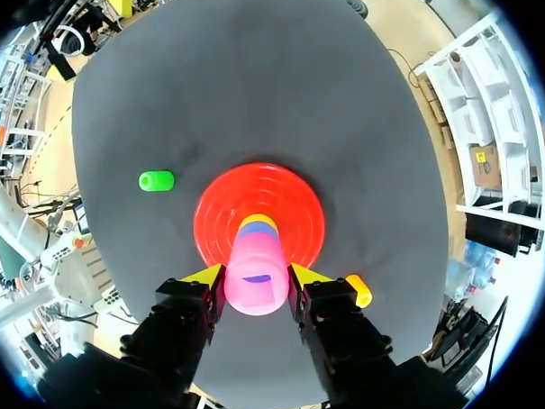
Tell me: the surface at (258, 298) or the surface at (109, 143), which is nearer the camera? the surface at (258, 298)
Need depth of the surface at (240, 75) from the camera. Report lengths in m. 0.227 metres
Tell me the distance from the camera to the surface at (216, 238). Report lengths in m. 0.230 metres
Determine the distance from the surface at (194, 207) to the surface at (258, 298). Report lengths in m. 0.197 metres
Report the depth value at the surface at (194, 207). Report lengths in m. 0.250 metres
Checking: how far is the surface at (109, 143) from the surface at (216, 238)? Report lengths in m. 0.267 metres
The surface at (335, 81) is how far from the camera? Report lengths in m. 0.229 metres
